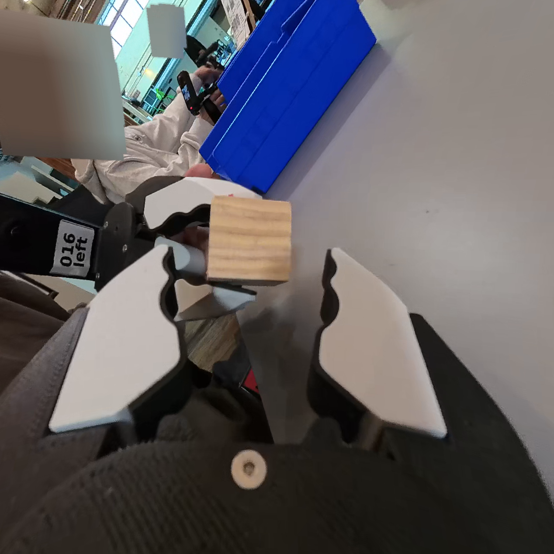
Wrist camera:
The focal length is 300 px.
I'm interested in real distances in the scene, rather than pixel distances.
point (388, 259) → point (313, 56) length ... 0.34 meters
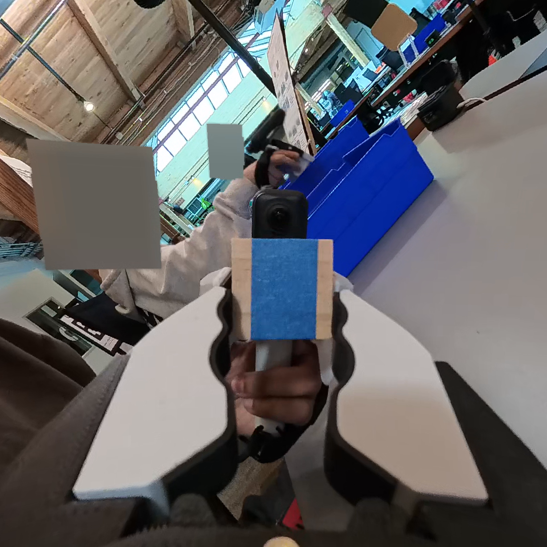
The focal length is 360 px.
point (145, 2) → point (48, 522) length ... 2.39 meters
